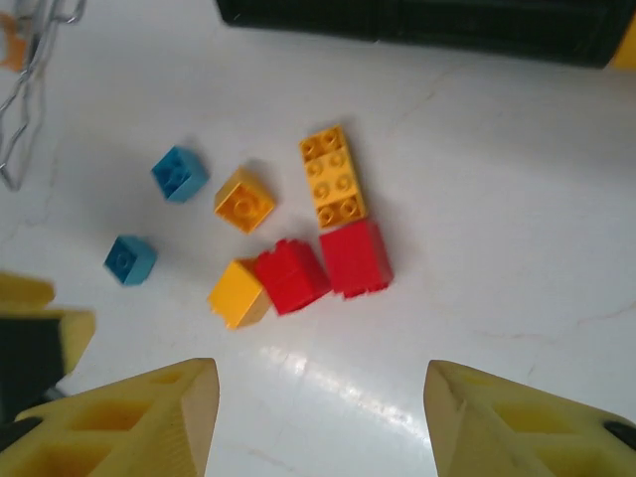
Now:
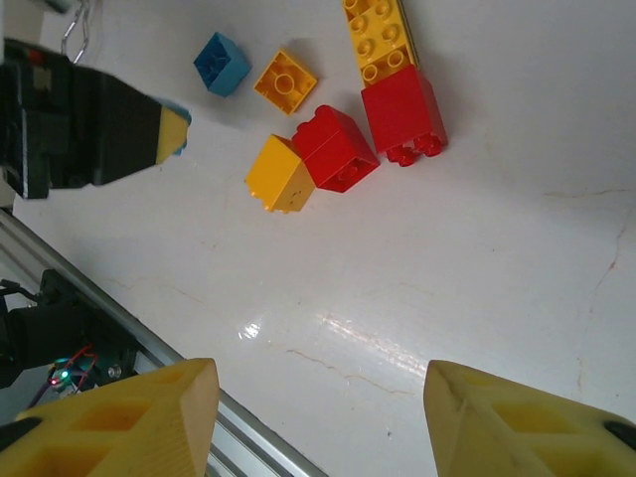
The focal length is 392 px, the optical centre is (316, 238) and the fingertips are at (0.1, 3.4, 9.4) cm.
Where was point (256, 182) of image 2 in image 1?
[218, 301]
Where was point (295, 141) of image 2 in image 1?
[257, 268]
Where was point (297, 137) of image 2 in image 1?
[259, 265]
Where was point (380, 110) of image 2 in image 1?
[336, 257]
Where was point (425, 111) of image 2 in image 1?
[376, 264]
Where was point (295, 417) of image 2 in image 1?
out of view
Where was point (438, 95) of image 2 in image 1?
[384, 235]
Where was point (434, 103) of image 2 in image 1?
[381, 246]
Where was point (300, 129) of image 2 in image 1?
[262, 258]
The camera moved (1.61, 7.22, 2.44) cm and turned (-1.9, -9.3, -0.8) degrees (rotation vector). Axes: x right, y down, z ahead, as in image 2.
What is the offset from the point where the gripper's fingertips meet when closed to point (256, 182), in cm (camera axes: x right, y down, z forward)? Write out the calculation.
Match in image 1: (218, 301)
Lens distortion: small
Without the rotation = (218, 301) rotated by (1.9, 9.3, 0.8) degrees = (283, 285)
Parallax in y = 285 - 182 = 103 px
Pixels from centre = 285 - 238 = 47 px
Depth = (focal length * move down - pixels from centre * move ahead) / parallax = (392 * 7.22 - 47 * 2.44) / 103 = (2830.24 - 114.68) / 103 = 2715.56 / 103 = 26.4 cm
Right of the camera = (x - centre x) * depth / focal length = (256 - 316) * 26.4 / 392 = -4.0 cm
Down from the camera = (y - centre y) * depth / focal length = (182 - 238) * 26.4 / 392 = -3.8 cm
From the fingertips = (right, down, depth) - fingertips = (-4.0, -3.8, 26.4) - (0.1, 3.4, 9.4) = (-4.1, -7.2, 17.0) cm
Between the fingers? no
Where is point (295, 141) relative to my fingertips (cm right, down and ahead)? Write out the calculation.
Match in image 1: (257, 268)
Lens distortion: small
Without the rotation = (257, 268) rotated by (1.9, 9.3, 0.8) degrees = (321, 254)
Parallax in y = 254 - 141 = 113 px
Pixels from centre = 254 - 238 = 16 px
Depth = (focal length * move down - pixels from centre * move ahead) / parallax = (392 * 7.22 - 16 * 2.44) / 113 = (2830.24 - 39.04) / 113 = 2791.2 / 113 = 24.7 cm
Right of the camera = (x - centre x) * depth / focal length = (295 - 316) * 24.7 / 392 = -1.3 cm
Down from the camera = (y - centre y) * depth / focal length = (141 - 238) * 24.7 / 392 = -6.1 cm
From the fingertips = (right, down, depth) - fingertips = (-1.3, -6.1, 24.7) - (0.1, 3.4, 9.4) = (-1.4, -9.5, 15.3) cm
Between the fingers? no
